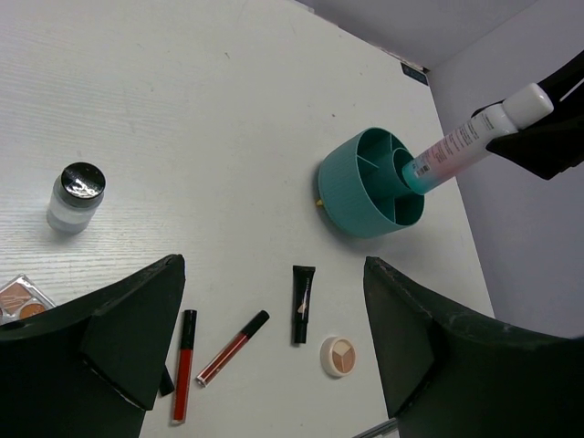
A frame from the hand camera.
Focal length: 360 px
(1) If the dark lid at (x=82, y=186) were stacked directly on top of the teal cup, which way would the dark lid have to shift sideways in the image: left or right?
Solution: right
(2) Turning the photo 90 degrees so its left edge becomes the bottom, would the teal cup be above or below the gripper?
Solution: above
(3) Suppose the teal cup and the dark lid traded spots. Would the teal cup then be farther from the camera than the dark lid?
Solution: no
(4) Shifting the gripper to the camera's left: is that moving closer to the dark lid?
Solution: yes
